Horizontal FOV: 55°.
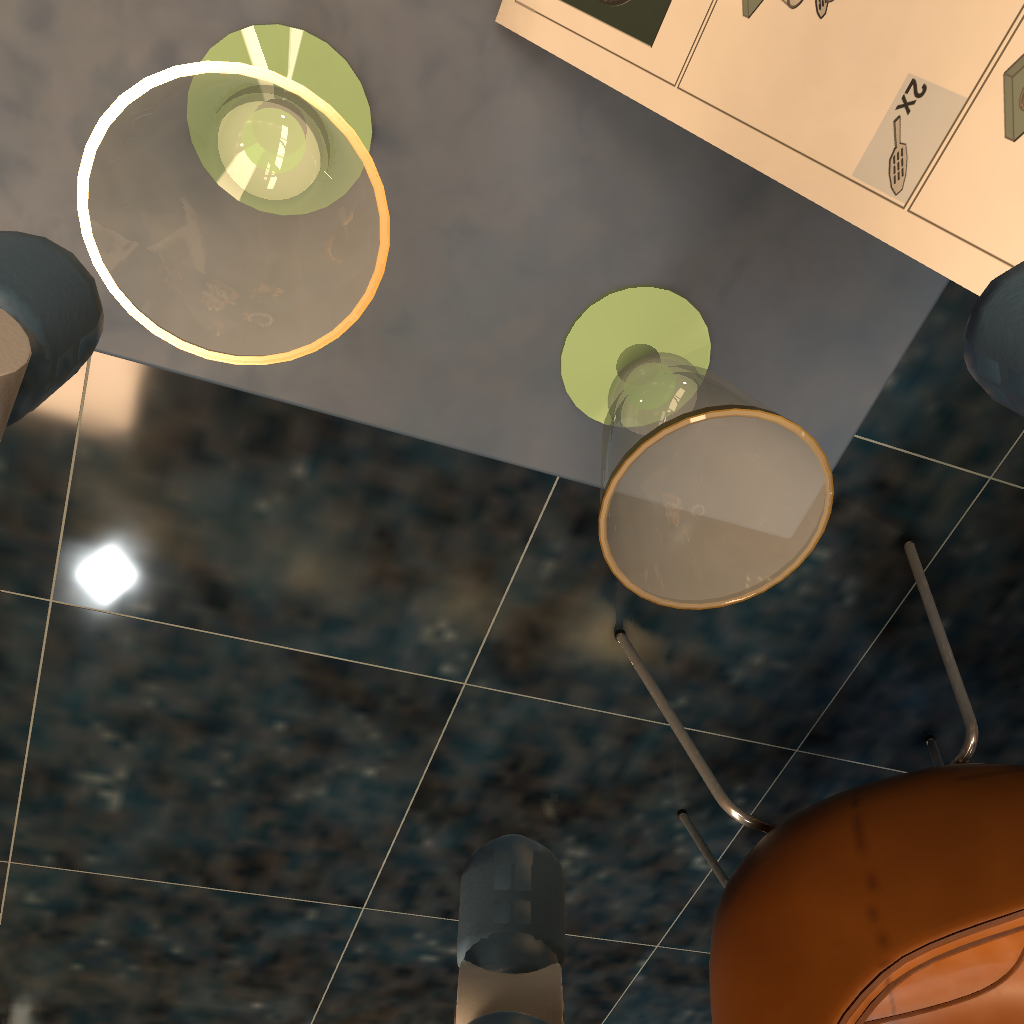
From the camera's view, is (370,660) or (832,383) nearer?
(832,383)

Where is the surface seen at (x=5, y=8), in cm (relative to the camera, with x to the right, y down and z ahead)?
(-17.6, -17.5, 33.8)

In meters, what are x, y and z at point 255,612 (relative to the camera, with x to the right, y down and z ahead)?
(-0.385, 0.151, 1.462)

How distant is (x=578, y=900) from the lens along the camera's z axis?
6.343 feet

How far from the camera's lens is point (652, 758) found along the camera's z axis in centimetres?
173.1

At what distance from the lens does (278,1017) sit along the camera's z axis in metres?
2.042

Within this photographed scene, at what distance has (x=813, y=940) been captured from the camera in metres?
1.036

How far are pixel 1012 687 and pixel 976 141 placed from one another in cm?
173.9

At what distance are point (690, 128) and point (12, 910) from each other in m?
1.951

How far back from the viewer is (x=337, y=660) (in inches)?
60.21

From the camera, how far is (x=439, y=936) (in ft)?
6.392

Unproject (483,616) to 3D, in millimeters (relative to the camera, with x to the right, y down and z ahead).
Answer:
(-44, 162, 1513)

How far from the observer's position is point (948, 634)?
1642 millimetres

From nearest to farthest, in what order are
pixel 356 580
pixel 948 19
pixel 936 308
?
1. pixel 948 19
2. pixel 936 308
3. pixel 356 580

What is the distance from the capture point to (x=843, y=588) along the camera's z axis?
1.561 metres

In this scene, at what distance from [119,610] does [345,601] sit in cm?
32.9

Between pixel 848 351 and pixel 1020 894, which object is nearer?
pixel 848 351

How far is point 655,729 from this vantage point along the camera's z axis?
169.1 centimetres

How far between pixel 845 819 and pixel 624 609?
0.497 m

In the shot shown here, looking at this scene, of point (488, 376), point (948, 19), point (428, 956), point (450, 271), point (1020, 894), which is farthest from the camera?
point (428, 956)

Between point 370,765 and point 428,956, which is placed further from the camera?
point 428,956

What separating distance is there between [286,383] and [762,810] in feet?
5.410

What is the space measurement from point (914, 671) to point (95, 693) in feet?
4.439
